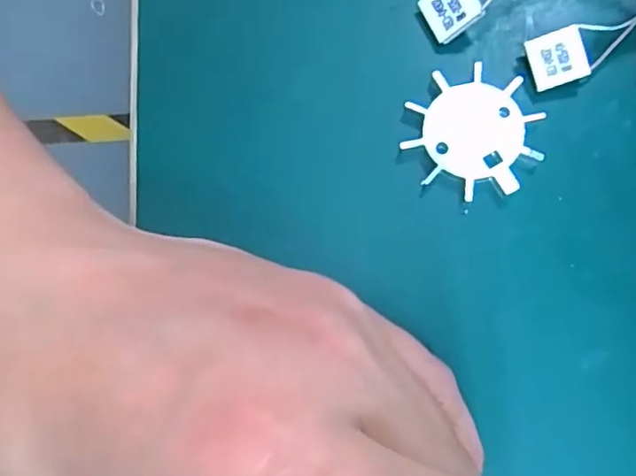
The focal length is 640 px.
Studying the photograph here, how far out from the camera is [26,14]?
475 mm

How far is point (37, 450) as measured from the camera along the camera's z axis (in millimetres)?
122

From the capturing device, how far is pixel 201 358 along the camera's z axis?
115 millimetres

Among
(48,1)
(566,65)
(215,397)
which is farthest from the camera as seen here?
(48,1)

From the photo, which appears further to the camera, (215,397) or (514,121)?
(514,121)

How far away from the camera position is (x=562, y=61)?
0.186m

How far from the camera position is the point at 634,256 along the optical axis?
18.3 centimetres

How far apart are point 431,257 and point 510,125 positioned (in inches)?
1.78

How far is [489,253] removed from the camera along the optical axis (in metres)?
0.189

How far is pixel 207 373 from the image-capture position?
113mm

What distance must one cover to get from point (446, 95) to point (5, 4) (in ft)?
1.334

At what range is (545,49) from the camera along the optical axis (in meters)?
0.187

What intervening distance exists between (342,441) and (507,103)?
12.2 cm

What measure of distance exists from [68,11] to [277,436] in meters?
0.471

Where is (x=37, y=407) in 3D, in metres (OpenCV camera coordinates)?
(-0.053, 0.032, 0.120)

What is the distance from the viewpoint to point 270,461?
0.102 metres

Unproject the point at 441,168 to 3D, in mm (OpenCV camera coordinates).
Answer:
(36, -20, 186)

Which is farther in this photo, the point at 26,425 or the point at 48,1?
the point at 48,1

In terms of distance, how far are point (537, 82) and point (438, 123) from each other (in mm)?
32

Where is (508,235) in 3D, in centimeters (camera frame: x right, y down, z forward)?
(5.6, -0.1, 18.7)

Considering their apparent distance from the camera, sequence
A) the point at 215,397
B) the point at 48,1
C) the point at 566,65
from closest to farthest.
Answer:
the point at 215,397 → the point at 566,65 → the point at 48,1

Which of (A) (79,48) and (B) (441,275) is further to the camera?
(A) (79,48)
